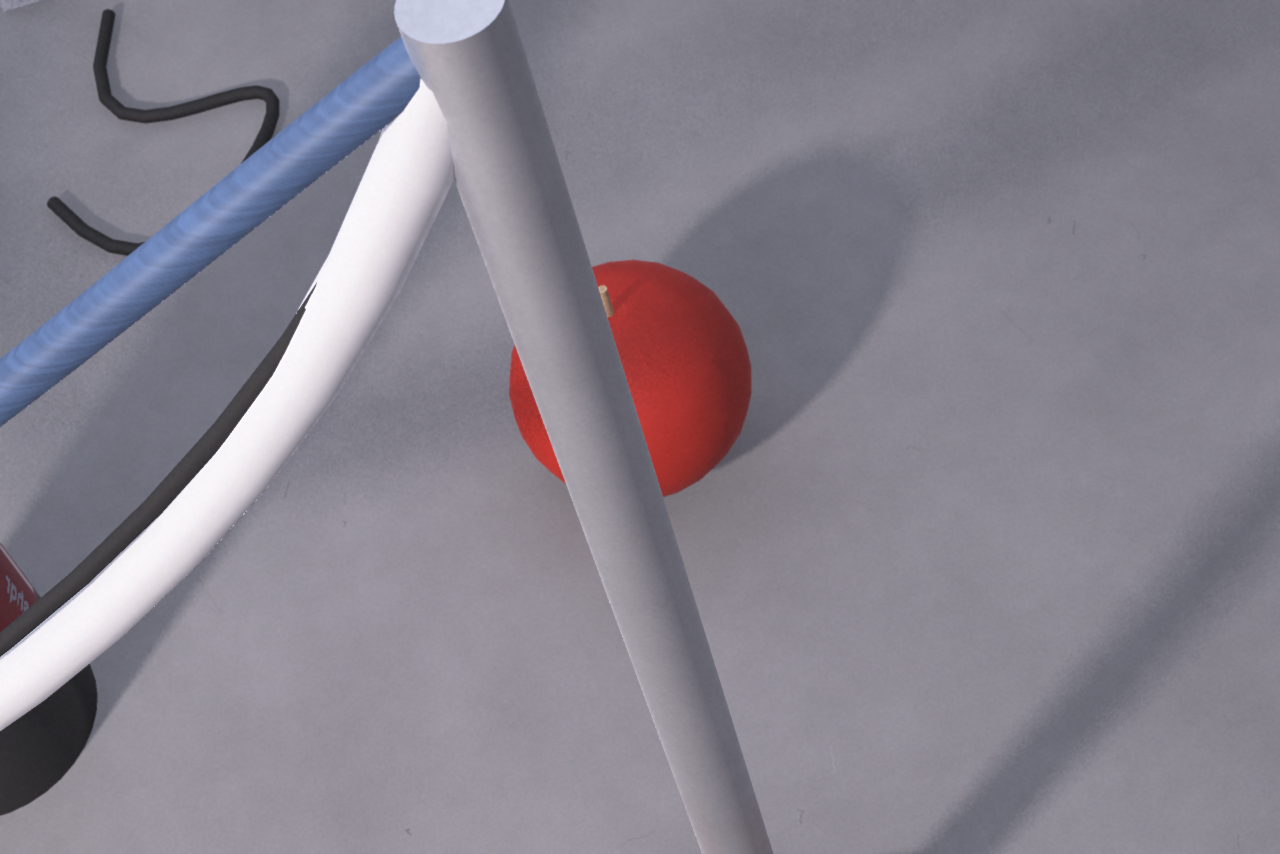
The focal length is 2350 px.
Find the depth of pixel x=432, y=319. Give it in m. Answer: approximately 0.697 meters
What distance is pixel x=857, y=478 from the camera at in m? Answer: approximately 0.638 meters
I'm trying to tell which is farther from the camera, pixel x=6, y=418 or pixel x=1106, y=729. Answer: pixel x=1106, y=729
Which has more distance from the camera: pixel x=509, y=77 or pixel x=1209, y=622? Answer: pixel x=1209, y=622
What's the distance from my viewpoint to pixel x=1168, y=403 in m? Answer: approximately 0.634 meters
